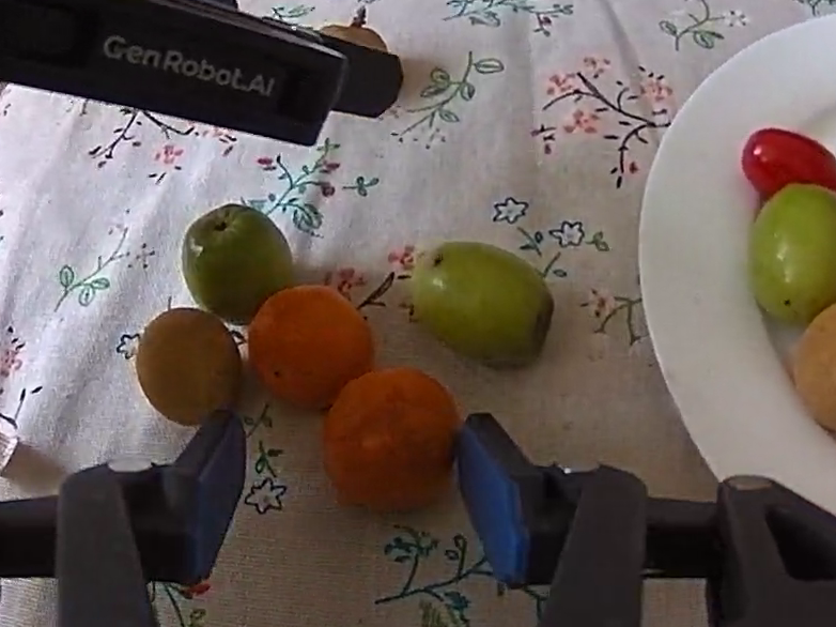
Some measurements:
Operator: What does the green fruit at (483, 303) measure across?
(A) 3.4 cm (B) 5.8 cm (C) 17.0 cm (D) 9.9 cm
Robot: (A)
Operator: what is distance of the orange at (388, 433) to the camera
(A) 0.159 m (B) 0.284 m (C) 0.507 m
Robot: (A)
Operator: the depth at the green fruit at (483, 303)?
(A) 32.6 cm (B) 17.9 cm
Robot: (B)
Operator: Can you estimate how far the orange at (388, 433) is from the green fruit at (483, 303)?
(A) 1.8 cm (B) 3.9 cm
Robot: (B)
